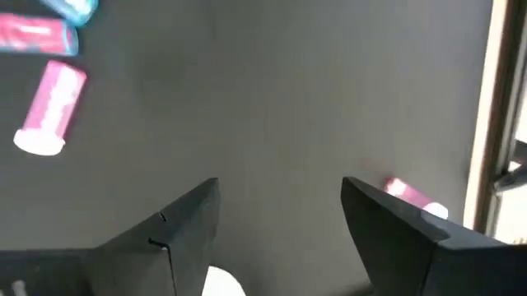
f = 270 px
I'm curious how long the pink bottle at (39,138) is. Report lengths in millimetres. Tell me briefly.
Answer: The estimated length of the pink bottle at (39,138) is 69 millimetres.
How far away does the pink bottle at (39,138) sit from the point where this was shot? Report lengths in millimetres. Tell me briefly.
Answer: The depth of the pink bottle at (39,138) is 194 millimetres.
